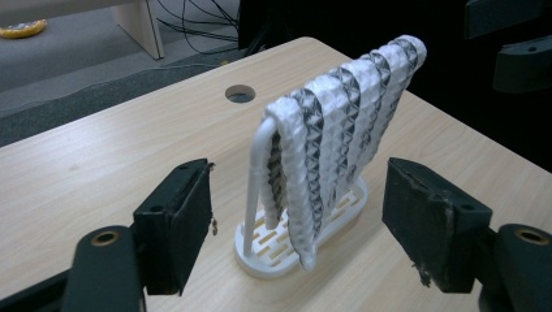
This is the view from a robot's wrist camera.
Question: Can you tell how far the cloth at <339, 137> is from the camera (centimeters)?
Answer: Maybe 17.3 cm.

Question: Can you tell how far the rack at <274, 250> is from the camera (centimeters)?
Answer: Maybe 28.1 cm.

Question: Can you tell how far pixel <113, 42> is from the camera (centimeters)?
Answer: Maybe 171.3 cm.

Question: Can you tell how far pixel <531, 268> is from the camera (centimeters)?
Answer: Maybe 5.0 cm.

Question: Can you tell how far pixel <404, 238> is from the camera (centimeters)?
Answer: Maybe 8.0 cm.

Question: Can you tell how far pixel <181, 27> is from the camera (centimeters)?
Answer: Maybe 186.1 cm.

